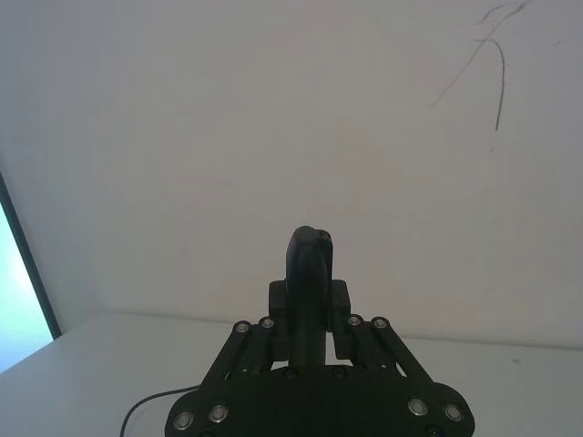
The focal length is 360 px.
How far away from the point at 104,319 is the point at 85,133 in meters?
0.40

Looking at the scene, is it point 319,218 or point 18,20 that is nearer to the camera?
point 319,218

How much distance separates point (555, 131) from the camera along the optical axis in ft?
1.36

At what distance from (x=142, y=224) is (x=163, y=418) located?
349mm

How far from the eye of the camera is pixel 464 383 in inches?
17.57

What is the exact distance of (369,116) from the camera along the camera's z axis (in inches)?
18.90

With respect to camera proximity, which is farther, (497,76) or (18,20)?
(18,20)

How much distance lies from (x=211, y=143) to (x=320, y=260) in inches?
18.52

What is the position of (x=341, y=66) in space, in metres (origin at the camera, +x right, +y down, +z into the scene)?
(0.065, -0.200, 0.472)

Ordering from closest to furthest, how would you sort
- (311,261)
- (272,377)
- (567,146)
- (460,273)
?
(272,377) < (311,261) < (567,146) < (460,273)

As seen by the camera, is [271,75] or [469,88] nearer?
[469,88]

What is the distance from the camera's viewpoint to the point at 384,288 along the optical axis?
0.55m

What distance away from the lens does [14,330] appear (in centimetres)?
93.8

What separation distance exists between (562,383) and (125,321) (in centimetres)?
75.5

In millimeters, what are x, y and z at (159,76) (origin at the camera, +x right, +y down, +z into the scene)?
(-210, -226, 568)

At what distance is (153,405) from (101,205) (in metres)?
0.40

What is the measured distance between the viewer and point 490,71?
0.42 meters

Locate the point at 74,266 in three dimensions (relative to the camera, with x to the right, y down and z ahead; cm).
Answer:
(-48.9, 10.9, 80.1)

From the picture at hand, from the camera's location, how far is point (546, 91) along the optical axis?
40.5 cm

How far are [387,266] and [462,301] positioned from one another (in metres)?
0.12

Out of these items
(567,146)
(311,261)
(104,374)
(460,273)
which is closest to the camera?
(311,261)

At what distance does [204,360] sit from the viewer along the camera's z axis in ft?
1.92

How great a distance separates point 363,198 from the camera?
0.52m
